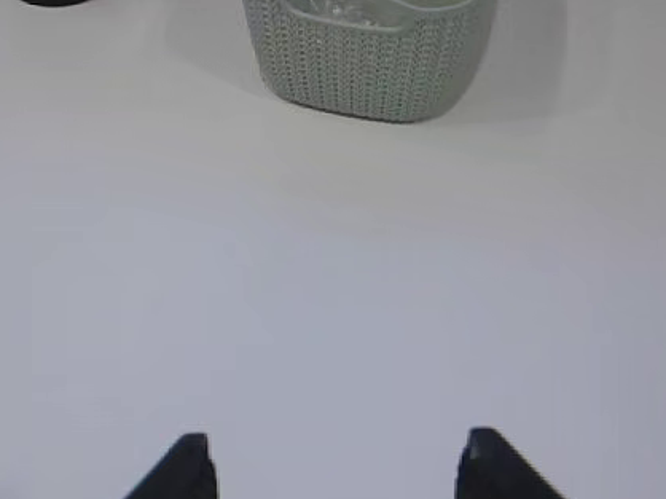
<question>The basket at (367, 24) closer than 240 millimetres to the fingertips? Answer in JSON.</question>
<answer>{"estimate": false}</answer>
